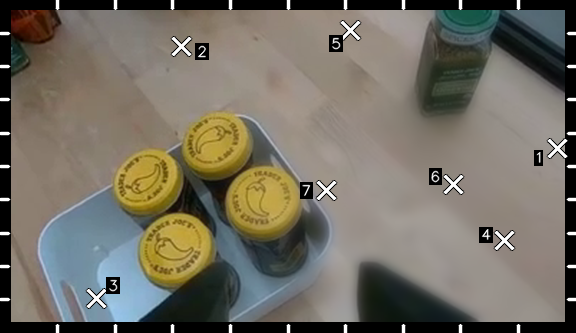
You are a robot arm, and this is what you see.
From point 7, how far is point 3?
0.221 m
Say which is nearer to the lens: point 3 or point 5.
Point 3
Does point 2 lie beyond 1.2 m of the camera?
No
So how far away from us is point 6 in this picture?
0.413 m
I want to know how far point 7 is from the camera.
0.422 m
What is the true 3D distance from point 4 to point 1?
0.099 m
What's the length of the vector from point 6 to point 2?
0.321 m
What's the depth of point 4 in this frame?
0.386 m
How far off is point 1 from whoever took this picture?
0.419 m
